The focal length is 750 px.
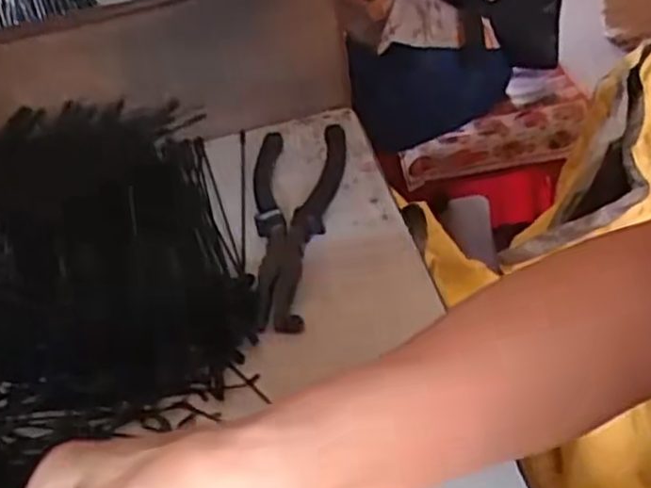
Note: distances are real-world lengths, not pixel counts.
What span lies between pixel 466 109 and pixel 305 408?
0.850 metres

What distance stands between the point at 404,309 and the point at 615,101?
499 mm

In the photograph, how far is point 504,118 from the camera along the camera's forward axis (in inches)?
40.56

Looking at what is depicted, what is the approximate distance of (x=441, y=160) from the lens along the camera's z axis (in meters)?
1.050

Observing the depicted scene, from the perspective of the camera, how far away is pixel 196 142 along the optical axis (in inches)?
22.81

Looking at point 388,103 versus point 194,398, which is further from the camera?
point 388,103

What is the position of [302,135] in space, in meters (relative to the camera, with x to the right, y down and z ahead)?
(-0.017, -0.083, 0.575)

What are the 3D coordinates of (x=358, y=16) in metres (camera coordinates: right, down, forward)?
(0.041, -0.282, 0.932)

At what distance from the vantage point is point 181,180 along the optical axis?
542 millimetres

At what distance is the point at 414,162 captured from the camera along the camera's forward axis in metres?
1.040

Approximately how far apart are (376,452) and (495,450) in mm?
57

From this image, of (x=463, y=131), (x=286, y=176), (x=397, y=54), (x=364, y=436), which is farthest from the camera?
(x=463, y=131)

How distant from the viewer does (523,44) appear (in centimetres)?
103.1

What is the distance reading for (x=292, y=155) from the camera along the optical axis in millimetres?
555

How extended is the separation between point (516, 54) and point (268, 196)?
2.171 ft

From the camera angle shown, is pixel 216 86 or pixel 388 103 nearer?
pixel 216 86

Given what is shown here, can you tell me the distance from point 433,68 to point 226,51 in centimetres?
47.1

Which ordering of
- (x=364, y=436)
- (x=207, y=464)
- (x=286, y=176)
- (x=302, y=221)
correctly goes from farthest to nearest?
(x=286, y=176) → (x=302, y=221) → (x=364, y=436) → (x=207, y=464)

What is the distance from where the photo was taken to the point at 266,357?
40.6 centimetres

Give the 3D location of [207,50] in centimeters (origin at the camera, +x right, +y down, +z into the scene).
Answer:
(-8.6, -14.2, 54.6)

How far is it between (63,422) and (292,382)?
118 mm

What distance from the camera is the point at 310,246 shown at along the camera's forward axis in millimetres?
467

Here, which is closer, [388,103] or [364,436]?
[364,436]
